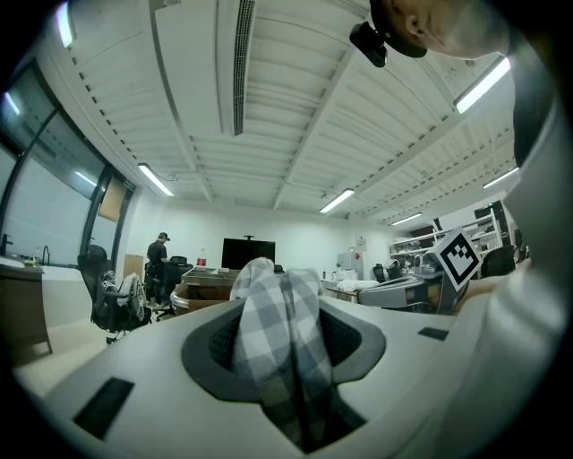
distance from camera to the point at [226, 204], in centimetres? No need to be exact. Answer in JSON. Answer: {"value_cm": 350}
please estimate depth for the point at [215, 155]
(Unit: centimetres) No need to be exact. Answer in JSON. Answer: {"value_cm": 206}
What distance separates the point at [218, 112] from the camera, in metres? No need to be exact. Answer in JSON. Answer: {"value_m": 1.06}
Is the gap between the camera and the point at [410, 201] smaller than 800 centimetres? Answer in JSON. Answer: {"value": true}
